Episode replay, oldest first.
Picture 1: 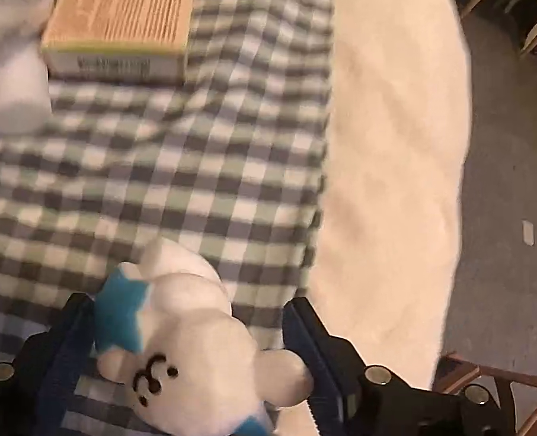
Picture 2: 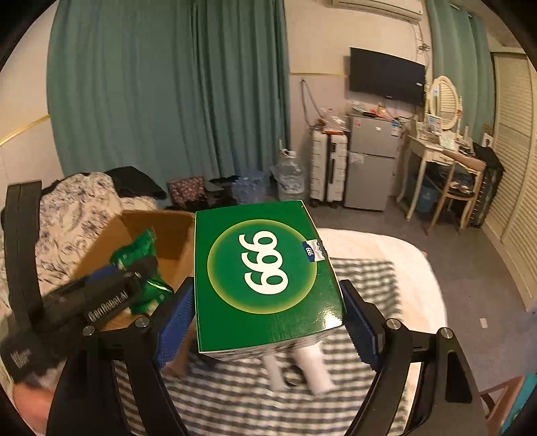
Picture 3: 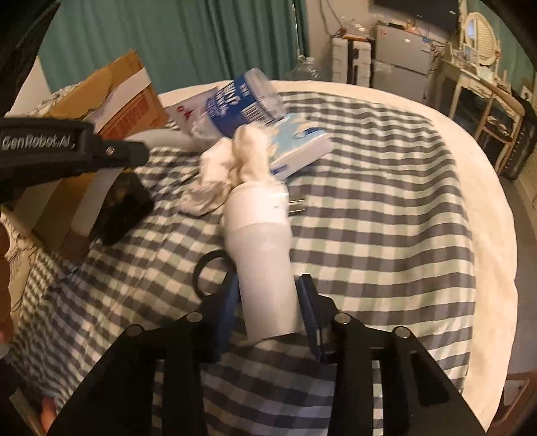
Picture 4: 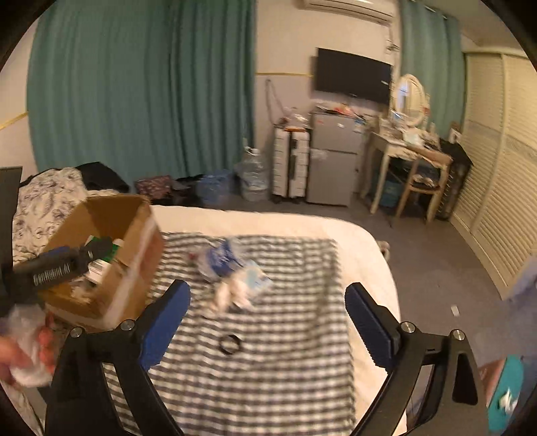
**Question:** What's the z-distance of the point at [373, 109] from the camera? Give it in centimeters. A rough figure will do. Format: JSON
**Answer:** {"answer_cm": 153}

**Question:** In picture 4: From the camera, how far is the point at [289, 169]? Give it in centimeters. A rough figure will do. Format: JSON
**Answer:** {"answer_cm": 163}

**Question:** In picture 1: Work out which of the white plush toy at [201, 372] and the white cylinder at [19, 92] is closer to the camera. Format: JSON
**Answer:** {"answer": "white plush toy"}

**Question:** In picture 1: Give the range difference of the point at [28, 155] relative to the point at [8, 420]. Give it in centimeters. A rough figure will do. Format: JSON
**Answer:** {"answer_cm": 9}

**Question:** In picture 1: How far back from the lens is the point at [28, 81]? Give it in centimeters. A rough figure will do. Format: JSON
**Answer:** {"answer_cm": 13}

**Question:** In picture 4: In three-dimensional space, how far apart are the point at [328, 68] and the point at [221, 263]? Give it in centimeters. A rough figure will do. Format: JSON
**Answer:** {"answer_cm": 184}

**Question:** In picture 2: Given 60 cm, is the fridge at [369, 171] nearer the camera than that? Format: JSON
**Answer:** {"answer": false}

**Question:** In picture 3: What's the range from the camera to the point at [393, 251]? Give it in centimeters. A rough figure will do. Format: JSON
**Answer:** {"answer_cm": 12}

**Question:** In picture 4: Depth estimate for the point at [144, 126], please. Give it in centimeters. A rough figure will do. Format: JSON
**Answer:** {"answer_cm": 147}

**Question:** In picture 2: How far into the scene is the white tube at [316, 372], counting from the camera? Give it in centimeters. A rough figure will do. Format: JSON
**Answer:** {"answer_cm": 24}

